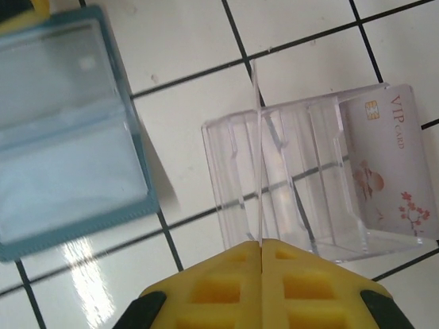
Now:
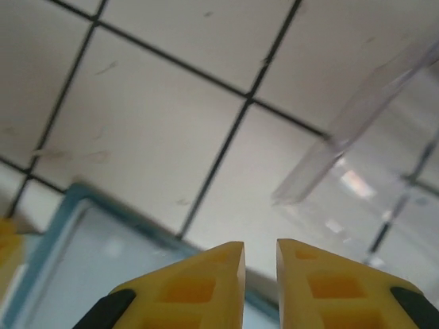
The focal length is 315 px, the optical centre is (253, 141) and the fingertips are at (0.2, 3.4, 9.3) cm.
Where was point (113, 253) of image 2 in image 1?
[82, 67]
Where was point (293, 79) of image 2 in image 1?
[276, 71]
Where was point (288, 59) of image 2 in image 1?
[283, 59]
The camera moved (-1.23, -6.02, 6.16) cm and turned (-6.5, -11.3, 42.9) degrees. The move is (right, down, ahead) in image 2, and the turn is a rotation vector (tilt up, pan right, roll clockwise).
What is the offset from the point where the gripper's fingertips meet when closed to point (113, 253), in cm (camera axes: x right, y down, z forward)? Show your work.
Match in image 1: (82, 67)
Lens distortion: small
Without the rotation = (82, 67) rotated by (6.5, 11.3, -42.9) degrees = (134, 146)
Parallax in y = 146 - 253 = -107 px
Pixels from centre = 146 - 141 = 5 px
Depth = (focal length · move down - pixels from centre · move ahead) / parallax = (315 · (-6.02) - 5 · 6.16) / (-107) = (-1896.3 - 30.8) / (-107) = -1927.1 / (-107) = 18.0 cm
Right of the camera = (x - centre x) · depth / focal length = (113 - 253) · 18.0 / 315 = -8.0 cm
Down from the camera = (y - centre y) · depth / focal length = (253 - 141) · 18.0 / 315 = 6.4 cm
From the fingertips = (right, down, depth) - fingertips = (-8.0, 6.4, 18.0) - (0.2, 3.4, 9.3) = (-8.2, 3.0, 8.7) cm
Is that point where the fingertips would close? no
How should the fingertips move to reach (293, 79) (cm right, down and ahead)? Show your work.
Match in image 1: (276, 71)
Lens distortion: small
Without the rotation = (276, 71) rotated by (6.5, 11.3, -42.9) degrees = (265, 14)
Parallax in y = 14 - 79 = -65 px
Pixels from centre = 14 - 141 = -127 px
Depth = (focal length · move down - pixels from centre · move ahead) / parallax = (315 · (-6.02) - (-127) · 6.16) / (-65) = (-1896.3 - (-782.32)) / (-65) = -1113.98 / (-65) = 17.1 cm
Right of the camera = (x - centre x) · depth / focal length = (293 - 253) · 17.1 / 315 = 2.2 cm
Down from the camera = (y - centre y) · depth / focal length = (79 - 141) · 17.1 / 315 = -3.4 cm
From the fingertips = (right, down, depth) - fingertips = (2.2, -3.4, 17.1) - (0.2, 3.4, 9.3) = (2.0, -6.8, 7.8) cm
Is that point where the fingertips would close? no
